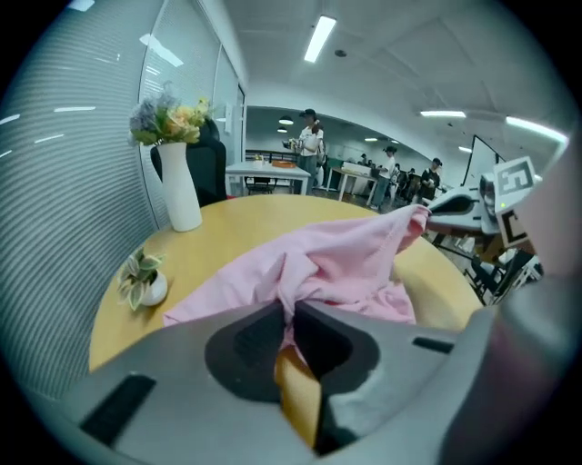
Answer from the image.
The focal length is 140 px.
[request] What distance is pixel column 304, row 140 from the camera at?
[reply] approx. 1.78 m
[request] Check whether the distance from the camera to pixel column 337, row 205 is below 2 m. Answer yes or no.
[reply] yes
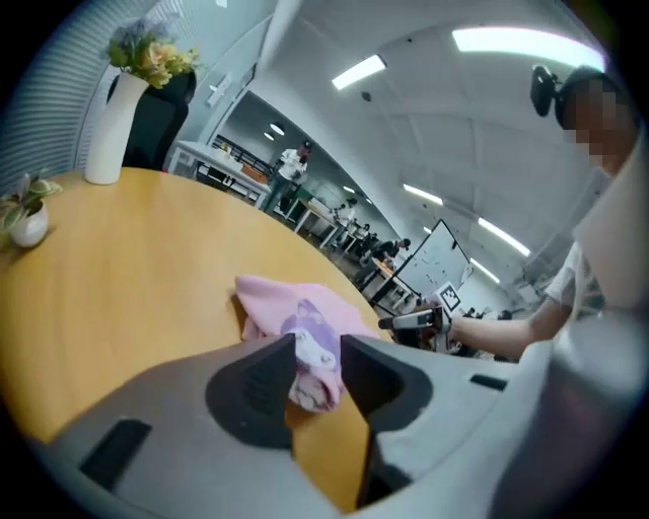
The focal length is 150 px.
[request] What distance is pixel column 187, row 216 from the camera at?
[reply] approx. 0.28 m
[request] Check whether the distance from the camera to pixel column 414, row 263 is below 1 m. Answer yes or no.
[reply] no
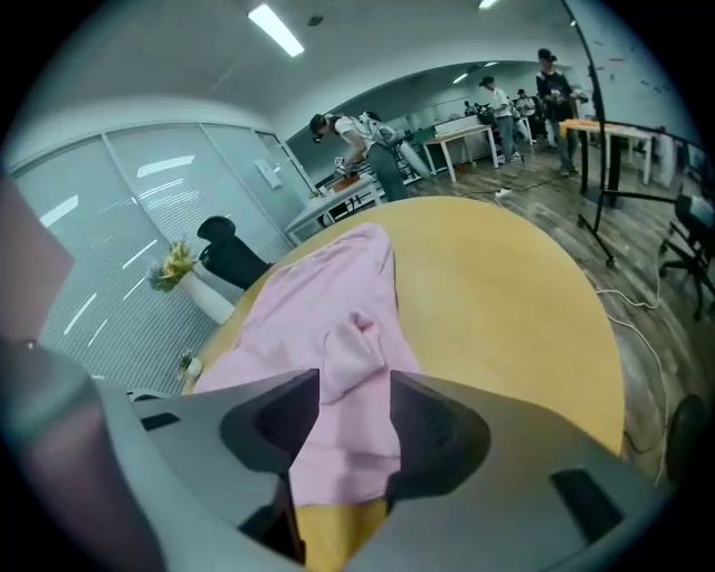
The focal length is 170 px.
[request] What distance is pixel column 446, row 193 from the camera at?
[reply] approx. 2.12 m
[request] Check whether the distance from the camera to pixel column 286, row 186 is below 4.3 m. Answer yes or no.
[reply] yes
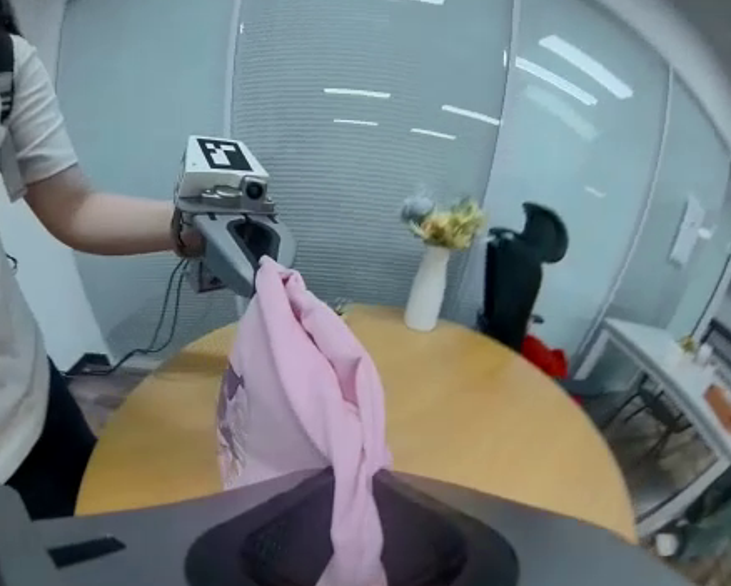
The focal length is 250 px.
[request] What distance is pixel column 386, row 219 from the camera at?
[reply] approx. 1.10 m
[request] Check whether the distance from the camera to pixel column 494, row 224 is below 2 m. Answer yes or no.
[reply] yes
